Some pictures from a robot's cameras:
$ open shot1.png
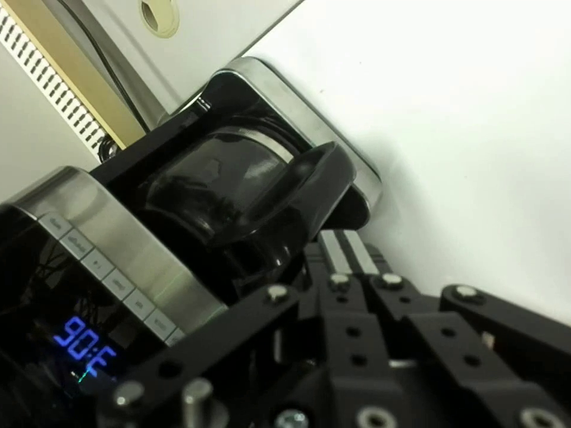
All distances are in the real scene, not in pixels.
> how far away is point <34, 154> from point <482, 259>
68.4 cm.
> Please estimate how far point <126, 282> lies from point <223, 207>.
11.2 cm.
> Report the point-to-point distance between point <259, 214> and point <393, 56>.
18.6 cm.
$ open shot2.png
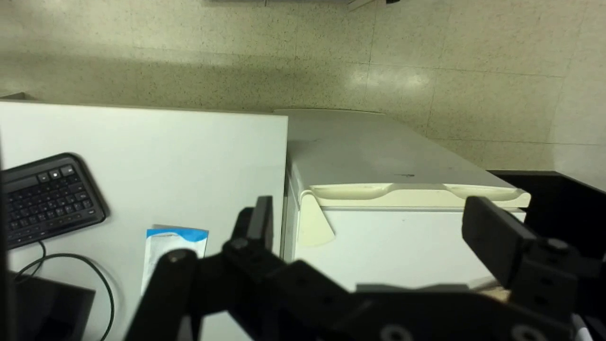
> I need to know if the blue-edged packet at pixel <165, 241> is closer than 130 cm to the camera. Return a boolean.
True
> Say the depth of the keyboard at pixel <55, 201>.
76.2 cm.
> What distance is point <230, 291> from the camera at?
11.4 cm.
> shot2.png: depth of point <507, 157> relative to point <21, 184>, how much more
93.6 cm.
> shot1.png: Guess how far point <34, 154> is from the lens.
70.8 cm.
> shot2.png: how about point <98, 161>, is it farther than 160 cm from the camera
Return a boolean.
False
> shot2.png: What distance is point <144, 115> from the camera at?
74.0 cm.
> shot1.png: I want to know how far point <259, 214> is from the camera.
29.3 cm.
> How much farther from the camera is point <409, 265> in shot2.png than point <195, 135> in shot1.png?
33.9 cm.
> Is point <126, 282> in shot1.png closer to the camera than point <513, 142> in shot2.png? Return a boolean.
True
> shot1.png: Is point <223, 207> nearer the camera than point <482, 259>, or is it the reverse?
Point <223, 207>.
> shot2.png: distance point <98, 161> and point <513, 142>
170.4 cm.
